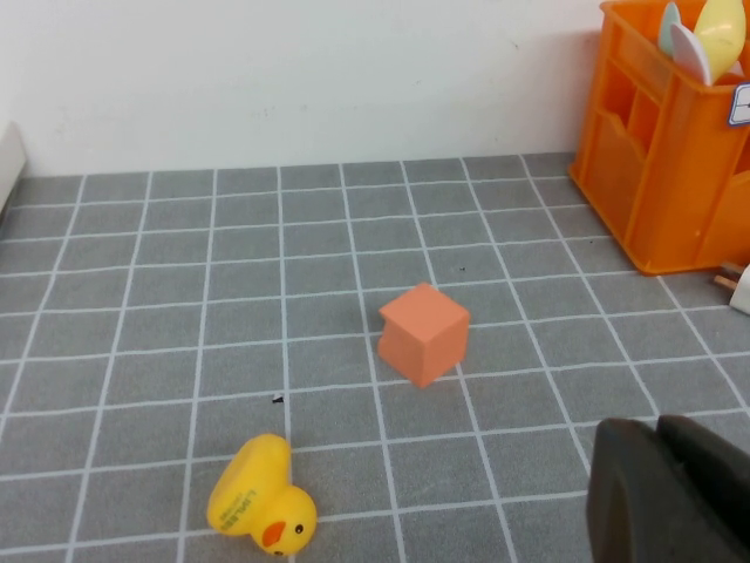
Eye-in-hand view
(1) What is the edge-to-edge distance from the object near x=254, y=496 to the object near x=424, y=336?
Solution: 92 millimeters
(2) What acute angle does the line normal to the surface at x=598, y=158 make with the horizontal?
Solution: 1 degree
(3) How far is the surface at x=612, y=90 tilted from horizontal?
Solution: 87 degrees
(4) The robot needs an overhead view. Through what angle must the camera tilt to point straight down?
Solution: 51 degrees
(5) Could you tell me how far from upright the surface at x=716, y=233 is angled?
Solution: 2 degrees
